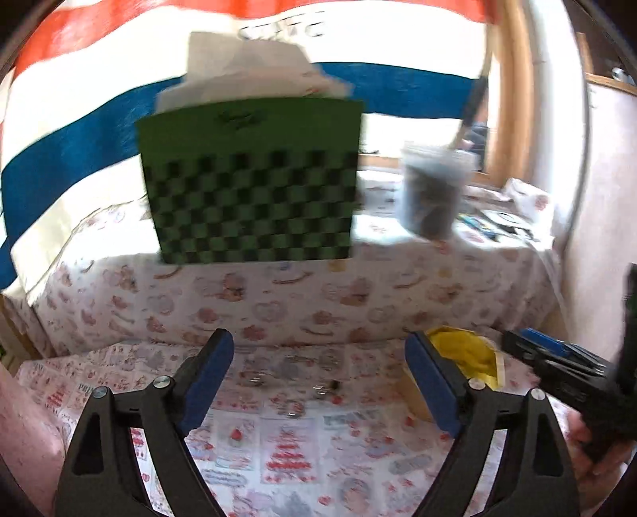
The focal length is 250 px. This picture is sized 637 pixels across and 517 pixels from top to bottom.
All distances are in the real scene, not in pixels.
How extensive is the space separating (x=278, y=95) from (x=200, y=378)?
17.0cm

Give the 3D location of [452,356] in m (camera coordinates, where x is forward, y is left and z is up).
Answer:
(0.262, -0.174, -0.116)

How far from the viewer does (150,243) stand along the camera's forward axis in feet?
0.734

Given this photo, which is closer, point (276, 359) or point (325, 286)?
point (325, 286)

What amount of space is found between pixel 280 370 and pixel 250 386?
41 mm

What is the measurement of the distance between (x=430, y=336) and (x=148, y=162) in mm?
347

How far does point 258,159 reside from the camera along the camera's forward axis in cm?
15.6

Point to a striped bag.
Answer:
(59, 146)

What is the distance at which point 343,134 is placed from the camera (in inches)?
6.00

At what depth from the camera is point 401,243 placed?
24.1 cm

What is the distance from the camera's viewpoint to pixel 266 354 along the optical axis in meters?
0.283

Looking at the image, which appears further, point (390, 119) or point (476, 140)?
point (476, 140)

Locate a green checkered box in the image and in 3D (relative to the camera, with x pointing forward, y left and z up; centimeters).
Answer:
(250,183), at (16.5, 4.8, 5.9)

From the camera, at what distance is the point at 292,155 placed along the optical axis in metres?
0.157

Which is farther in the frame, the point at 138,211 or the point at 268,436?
the point at 138,211

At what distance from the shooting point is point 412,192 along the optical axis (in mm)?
245

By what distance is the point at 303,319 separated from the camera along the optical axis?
27.8 cm

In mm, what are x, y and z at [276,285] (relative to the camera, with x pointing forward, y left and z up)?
(247, 41, -20)

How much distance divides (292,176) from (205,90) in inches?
3.89
